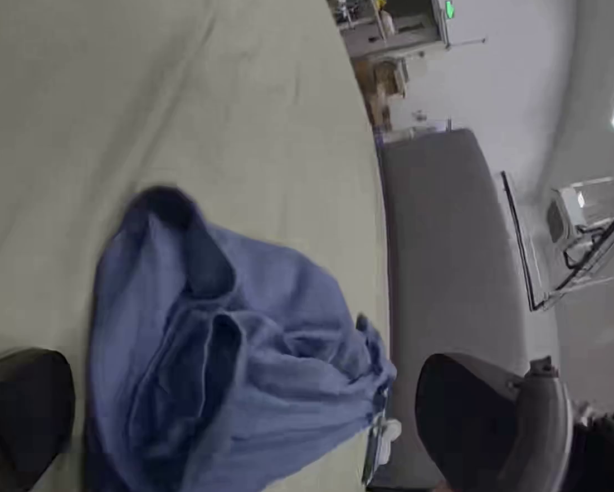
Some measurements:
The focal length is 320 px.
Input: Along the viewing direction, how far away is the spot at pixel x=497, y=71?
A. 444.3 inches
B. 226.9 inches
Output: B
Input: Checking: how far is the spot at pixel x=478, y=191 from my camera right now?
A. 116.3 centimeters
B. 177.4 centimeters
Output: A
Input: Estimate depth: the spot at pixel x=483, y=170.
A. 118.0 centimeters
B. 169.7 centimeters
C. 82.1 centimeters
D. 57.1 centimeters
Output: A
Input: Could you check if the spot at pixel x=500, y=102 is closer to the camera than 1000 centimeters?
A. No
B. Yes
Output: B
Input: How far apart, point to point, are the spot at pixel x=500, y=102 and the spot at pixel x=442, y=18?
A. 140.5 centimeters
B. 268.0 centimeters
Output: B
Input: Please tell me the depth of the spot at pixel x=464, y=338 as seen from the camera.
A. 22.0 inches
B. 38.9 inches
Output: B
